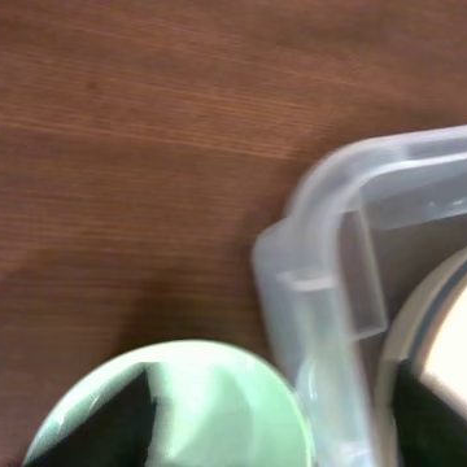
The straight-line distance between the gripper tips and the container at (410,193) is 0.196 metres.
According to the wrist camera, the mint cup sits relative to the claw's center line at 0.120 metres down.
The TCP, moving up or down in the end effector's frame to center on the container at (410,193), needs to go 0.021 metres down.
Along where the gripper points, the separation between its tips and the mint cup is 0.090 metres.
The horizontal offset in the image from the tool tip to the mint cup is 0.025 metres to the left.
